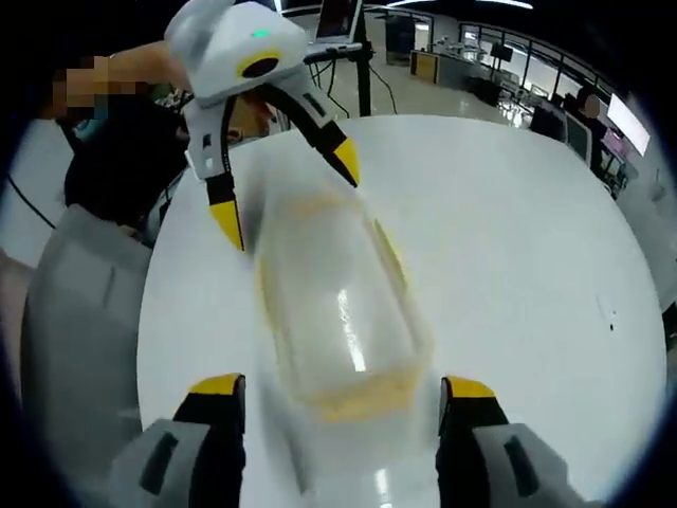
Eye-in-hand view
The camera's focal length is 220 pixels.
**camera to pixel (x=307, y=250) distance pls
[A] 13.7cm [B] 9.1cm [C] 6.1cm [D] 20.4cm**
D

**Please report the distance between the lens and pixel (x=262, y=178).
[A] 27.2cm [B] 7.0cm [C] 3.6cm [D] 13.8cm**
A

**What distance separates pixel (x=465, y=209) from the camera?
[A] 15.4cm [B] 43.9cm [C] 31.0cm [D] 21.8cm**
D

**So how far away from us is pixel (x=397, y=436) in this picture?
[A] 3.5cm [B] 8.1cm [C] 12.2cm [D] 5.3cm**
C

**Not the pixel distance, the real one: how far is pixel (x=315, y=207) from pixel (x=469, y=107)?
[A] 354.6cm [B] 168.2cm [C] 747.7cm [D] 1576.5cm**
A

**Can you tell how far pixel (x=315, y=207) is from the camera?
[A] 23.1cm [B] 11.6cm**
A

